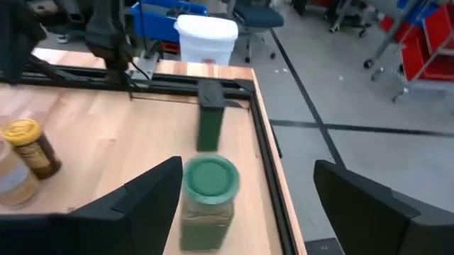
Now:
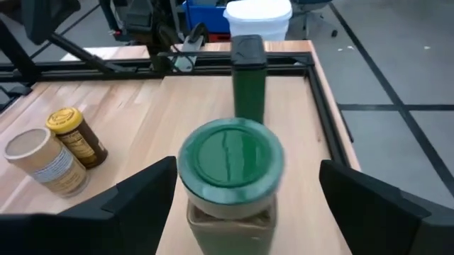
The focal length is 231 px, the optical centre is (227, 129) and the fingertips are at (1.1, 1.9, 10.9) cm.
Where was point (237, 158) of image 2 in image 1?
[214, 179]
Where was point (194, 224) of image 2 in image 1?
[186, 218]
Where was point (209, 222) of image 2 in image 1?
[195, 217]
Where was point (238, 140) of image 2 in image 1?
[214, 168]
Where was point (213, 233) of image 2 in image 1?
[194, 224]
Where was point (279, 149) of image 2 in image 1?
[237, 174]
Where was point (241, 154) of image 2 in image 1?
[216, 177]
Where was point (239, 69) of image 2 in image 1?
[205, 110]
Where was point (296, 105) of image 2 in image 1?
[240, 128]
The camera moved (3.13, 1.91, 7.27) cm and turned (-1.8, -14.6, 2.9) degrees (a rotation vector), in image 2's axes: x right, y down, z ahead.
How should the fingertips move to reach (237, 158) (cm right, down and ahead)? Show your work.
In image 1: (214, 179)
Lens distortion: small
With the camera's turn undone = (214, 179) rotated by (1.8, 14.6, -2.9) degrees = (276, 171)
Shift in x = 276 - 237 = 39 px
Pixels from centre = 276 - 227 = 49 px
Depth = (focal length · move right - pixels from centre · move ahead) / shift = (231 · 3.13 - 49 · 7.27) / 39 = (723.03 - 356.23) / 39 = 366.8 / 39 = 9.4 cm
Right of the camera = (x - centre x) · depth / focal length = (237 - 227) · 9.4 / 231 = 0.4 cm
Down from the camera = (y - centre y) · depth / focal length = (158 - 129) · 9.4 / 231 = 1.2 cm
From the fingertips = (right, down, depth) - fingertips = (0.4, 1.2, 9.4) - (1.1, 1.9, 10.9) = (-0.7, -0.7, -1.5) cm
If I closed now, would that point be between the fingertips? maybe
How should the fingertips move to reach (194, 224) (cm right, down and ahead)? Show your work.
In image 1: (186, 218)
Lens distortion: small
With the camera's turn undone = (186, 218) rotated by (1.8, 14.6, -2.9) degrees = (250, 209)
Shift in x = 250 - 194 = 56 px
Pixels from centre = 250 - 227 = 23 px
Depth = (focal length · move right - pixels from centre · move ahead) / shift = (231 · 3.13 - 23 · 7.27) / 56 = (723.03 - 167.21) / 56 = 555.82 / 56 = 9.9 cm
Right of the camera = (x - centre x) · depth / focal length = (194 - 227) · 9.9 / 231 = -1.4 cm
Down from the camera = (y - centre y) · depth / focal length = (224 - 129) · 9.9 / 231 = 4.1 cm
From the fingertips = (right, down, depth) - fingertips = (-1.4, 4.1, 9.9) - (1.1, 1.9, 10.9) = (-2.5, 2.2, -1.0) cm
If I closed now, would that point be between the fingertips? maybe
